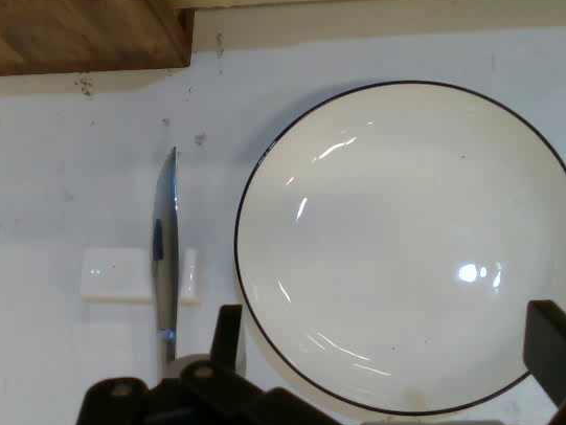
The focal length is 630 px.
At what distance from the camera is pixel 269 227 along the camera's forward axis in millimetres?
366

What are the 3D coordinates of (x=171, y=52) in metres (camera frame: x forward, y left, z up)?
(0.408, 0.072, 0.103)

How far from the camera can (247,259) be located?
35.1cm

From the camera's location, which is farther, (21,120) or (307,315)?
(21,120)

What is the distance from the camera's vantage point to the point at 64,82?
437 mm

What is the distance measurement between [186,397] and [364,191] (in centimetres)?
26.7

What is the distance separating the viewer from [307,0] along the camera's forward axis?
0.409 meters

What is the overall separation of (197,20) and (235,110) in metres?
0.074

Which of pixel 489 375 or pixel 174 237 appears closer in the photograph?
pixel 489 375

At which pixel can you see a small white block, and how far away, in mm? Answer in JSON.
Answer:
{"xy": [119, 276], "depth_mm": 376}

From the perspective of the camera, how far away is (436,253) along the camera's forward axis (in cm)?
36.2

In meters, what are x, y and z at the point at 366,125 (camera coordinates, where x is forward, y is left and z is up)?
(0.376, -0.050, 0.052)

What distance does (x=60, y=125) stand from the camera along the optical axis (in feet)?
1.404

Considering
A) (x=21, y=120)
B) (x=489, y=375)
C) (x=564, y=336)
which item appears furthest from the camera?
(x=21, y=120)

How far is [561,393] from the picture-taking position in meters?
0.147

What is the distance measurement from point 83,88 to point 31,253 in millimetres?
118

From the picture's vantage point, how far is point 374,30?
0.407 meters

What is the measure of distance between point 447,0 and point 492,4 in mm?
27
